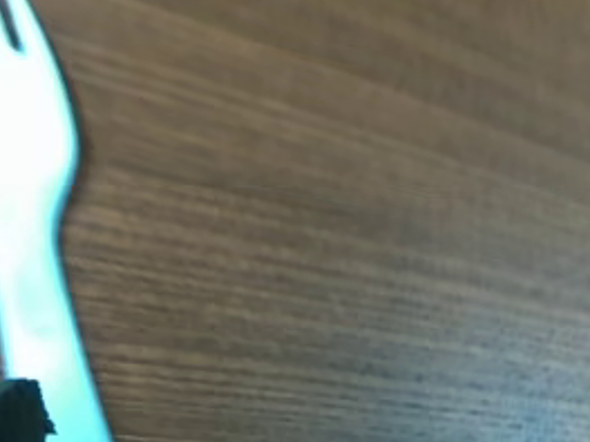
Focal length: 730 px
What's the difference between how far point (452, 32) is and how far point (305, 284) is from the camera?
A: 9 millimeters
B: 16 millimeters
C: 50 millimeters
D: 29 millimeters
D
100 millimeters: is point (557, 45) farther than that from the camera?
A: Yes
B: No
A
How long would a straight line from point (177, 400) to point (305, 284) be?
A: 38 millimeters
B: 139 millimeters
C: 73 millimeters
A
Compare the depth of point (54, 213) and point (305, 65); which is closer to the camera?
A: point (54, 213)
B: point (305, 65)
A
